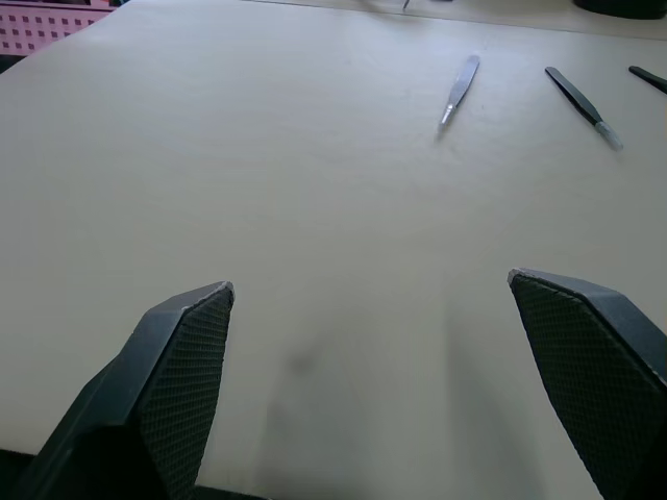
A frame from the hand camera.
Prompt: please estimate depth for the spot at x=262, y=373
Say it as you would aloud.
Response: twelve centimetres

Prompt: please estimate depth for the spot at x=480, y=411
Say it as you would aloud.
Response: eleven centimetres

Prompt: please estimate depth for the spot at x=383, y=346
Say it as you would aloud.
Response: thirteen centimetres

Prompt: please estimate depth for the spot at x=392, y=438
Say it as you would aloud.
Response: eleven centimetres

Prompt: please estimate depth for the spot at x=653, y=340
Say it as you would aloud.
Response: six centimetres

